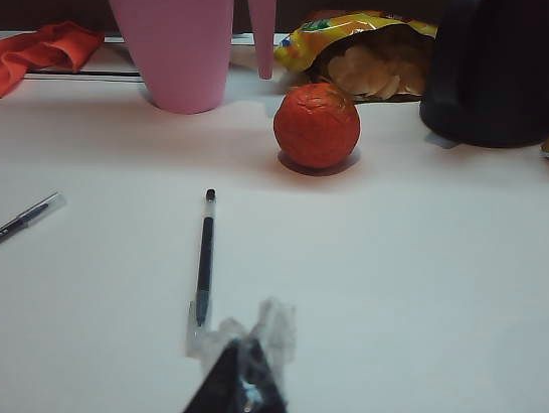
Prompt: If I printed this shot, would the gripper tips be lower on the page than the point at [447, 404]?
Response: No.

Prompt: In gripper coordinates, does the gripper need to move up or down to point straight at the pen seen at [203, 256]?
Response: It's down in the gripper's frame.

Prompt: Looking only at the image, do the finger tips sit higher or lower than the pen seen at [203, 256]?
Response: In the image, the finger tips appear lower than the pen seen at [203, 256].

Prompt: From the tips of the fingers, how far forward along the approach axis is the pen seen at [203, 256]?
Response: 17.0 centimeters from the fingertips.

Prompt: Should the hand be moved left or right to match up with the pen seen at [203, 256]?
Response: The answer is left.

